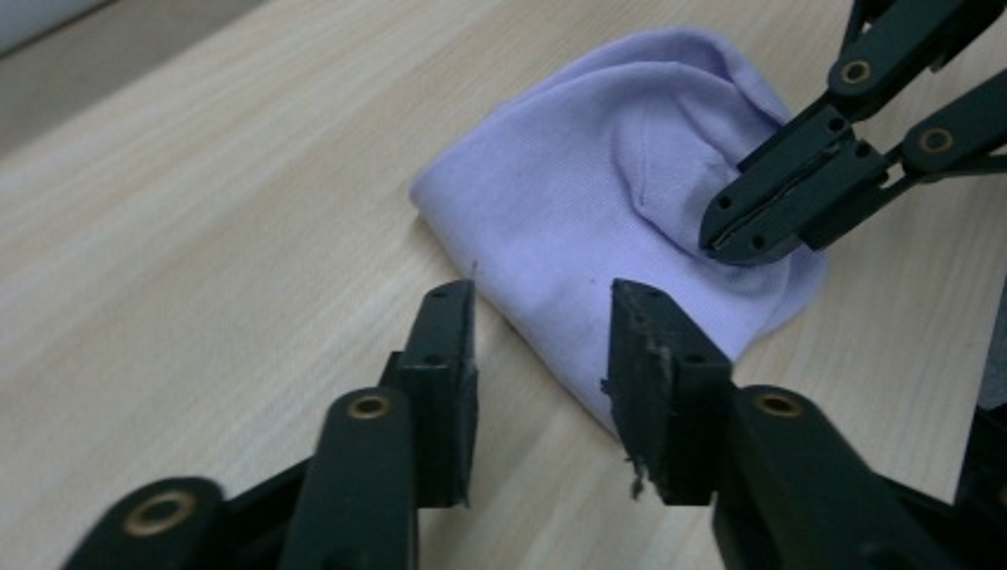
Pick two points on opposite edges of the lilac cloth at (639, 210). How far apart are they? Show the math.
Real size ~ 8.3 cm
Edge pixels: (542, 81), (742, 347)
Apparent size = sqrt((742 - 542)**2 + (347 - 81)**2) = 333 px
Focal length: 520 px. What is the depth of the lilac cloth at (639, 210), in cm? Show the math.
Depth = focal length * real size / apparent size = 520 * 8.3 / 333 = 13.0 cm
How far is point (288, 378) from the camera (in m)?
0.12
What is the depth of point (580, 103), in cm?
13.2
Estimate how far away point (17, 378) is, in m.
0.11
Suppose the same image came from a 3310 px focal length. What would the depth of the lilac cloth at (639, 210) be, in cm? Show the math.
Depth = focal length * real size / apparent size = 3310 * 8.3 / 333 = 82.5 cm
